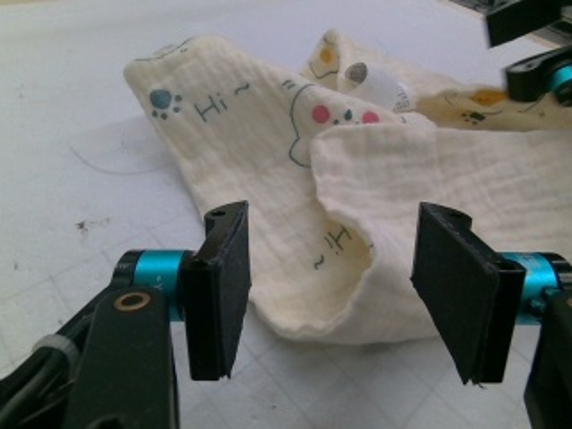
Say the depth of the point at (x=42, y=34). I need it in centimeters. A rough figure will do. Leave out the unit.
28

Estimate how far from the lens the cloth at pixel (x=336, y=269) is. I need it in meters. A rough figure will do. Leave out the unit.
0.16

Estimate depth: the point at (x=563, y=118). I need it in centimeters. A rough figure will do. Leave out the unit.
21

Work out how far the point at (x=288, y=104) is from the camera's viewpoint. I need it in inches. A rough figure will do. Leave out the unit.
7

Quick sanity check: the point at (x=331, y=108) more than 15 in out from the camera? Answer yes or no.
no

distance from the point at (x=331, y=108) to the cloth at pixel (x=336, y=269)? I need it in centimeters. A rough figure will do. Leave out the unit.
7

